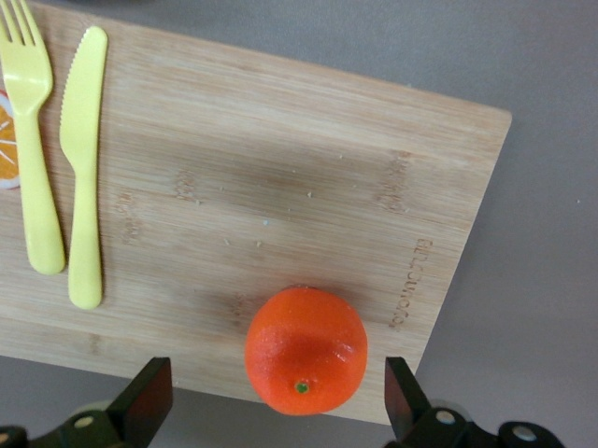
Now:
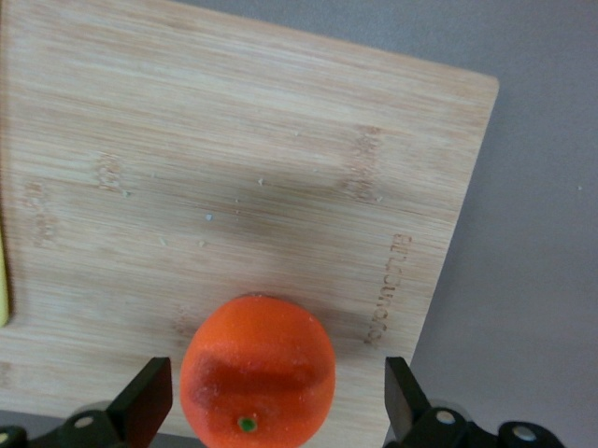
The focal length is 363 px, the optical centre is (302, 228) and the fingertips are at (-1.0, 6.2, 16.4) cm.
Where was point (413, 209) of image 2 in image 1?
[435, 219]
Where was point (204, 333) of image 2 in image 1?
[263, 317]
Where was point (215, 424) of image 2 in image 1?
[275, 387]
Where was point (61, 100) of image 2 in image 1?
[149, 127]
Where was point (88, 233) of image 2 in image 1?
[166, 234]
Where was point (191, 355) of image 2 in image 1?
[253, 334]
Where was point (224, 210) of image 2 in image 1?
[278, 217]
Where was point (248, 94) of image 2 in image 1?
[301, 124]
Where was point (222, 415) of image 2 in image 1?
[282, 381]
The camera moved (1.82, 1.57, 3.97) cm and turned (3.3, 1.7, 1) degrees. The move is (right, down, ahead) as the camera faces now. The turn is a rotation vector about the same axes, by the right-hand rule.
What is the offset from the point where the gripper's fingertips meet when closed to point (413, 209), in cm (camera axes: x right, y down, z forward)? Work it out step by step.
Match in image 1: (435, 219)
Lens distortion: small
Without the rotation = (435, 219) rotated by (-3.3, -1.7, -1) degrees = (423, 238)
Shift in y = 238 - 209 = 29 px
Pixels from centre = 238 - 228 = 10 px
Depth = (focal length * move down - pixels from centre * move ahead) / shift = (363 * 1.57 - 10 * 3.97) / 29 = (569.91 - 39.7) / 29 = 530.21 / 29 = 18.3 cm
Right of the camera = (x - centre x) * depth / focal length = (413 - 302) * 18.3 / 363 = 5.6 cm
Down from the camera = (y - centre y) * depth / focal length = (209 - 228) * 18.3 / 363 = -1.0 cm
From the fingertips = (right, down, depth) - fingertips = (5.6, -1.0, 18.3) - (-1.0, 6.2, 16.4) = (6.6, -7.2, 1.9) cm
If I closed now, would that point be between the fingertips? no
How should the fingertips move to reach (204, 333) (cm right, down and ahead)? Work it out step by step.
Match in image 1: (263, 317)
Lens distortion: small
Without the rotation = (263, 317) rotated by (-3.3, -1.7, -1) degrees = (253, 341)
Shift in x = 253 - 204 = 49 px
Pixels from centre = 253 - 302 = -49 px
Depth = (focal length * move right - pixels from centre * move ahead) / shift = (363 * 1.82 - (-49) * 3.97) / 49 = (660.66 - (-194.53)) / 49 = 855.19 / 49 = 17.5 cm
Right of the camera = (x - centre x) * depth / focal length = (204 - 302) * 17.5 / 363 = -4.7 cm
Down from the camera = (y - centre y) * depth / focal length = (333 - 228) * 17.5 / 363 = 5.1 cm
From the fingertips = (right, down, depth) - fingertips = (-4.7, 5.1, 17.5) - (-1.0, 6.2, 16.4) = (-3.7, -1.1, 1.1) cm
If I closed now, would that point be between the fingertips? maybe
